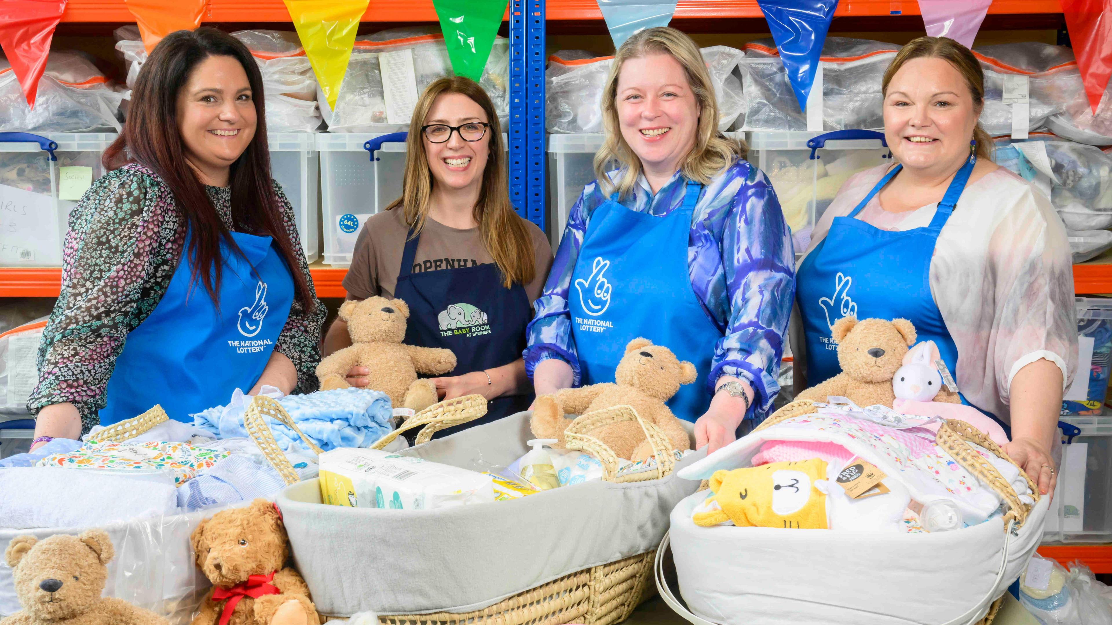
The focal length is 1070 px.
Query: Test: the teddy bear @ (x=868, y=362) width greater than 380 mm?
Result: No
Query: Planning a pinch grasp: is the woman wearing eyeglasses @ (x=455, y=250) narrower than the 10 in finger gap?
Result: No
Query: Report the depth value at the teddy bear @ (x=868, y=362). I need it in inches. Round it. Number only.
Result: 73
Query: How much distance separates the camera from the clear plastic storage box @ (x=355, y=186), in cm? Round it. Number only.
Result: 295
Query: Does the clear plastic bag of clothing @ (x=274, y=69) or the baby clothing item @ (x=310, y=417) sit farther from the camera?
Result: clear plastic bag of clothing
